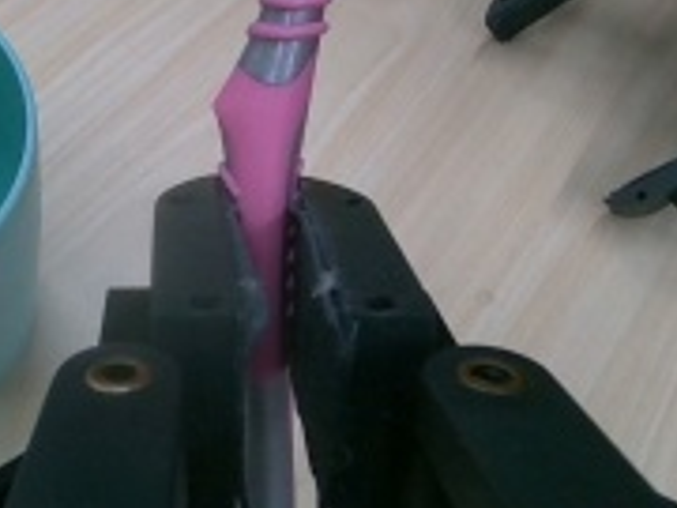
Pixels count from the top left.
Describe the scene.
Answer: A black two-fingered gripper holds a slim pink and grey item above a pale wood-look surface. Part of a teal container shows at the left, and two dark objects are partly visible at the upper right.
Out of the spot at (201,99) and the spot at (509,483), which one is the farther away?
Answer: spot at (201,99)
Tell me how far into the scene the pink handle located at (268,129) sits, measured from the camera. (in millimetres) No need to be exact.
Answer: 103
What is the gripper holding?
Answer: It is holding a slim pink and grey object that looks like a toothbrush handle.
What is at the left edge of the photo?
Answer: It is part of a rounded teal container, cut off by the edge of the photo.
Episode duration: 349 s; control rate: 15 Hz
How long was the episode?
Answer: The episode lasted 349 s.
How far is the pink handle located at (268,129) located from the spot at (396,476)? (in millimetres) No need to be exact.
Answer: 44
